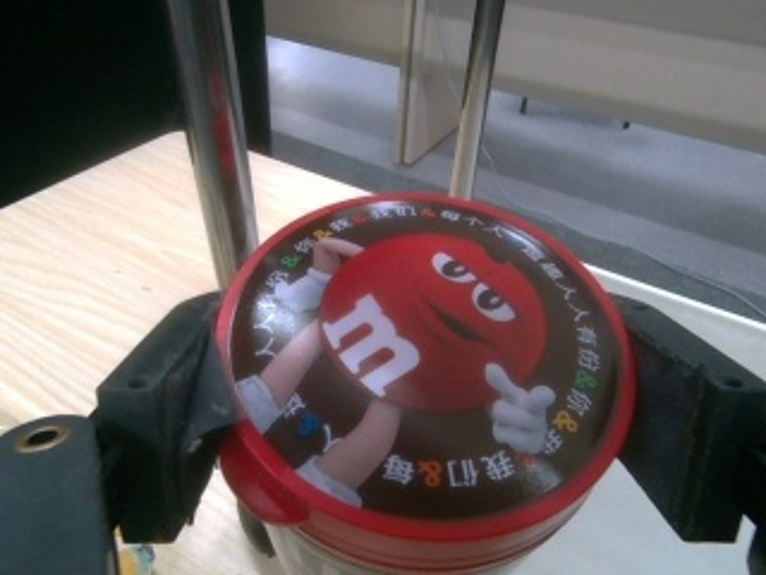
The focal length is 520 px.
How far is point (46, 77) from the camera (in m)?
0.973
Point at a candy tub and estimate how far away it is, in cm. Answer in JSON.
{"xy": [427, 370], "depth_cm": 7.7}
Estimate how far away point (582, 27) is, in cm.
138.9
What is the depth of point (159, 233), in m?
0.433
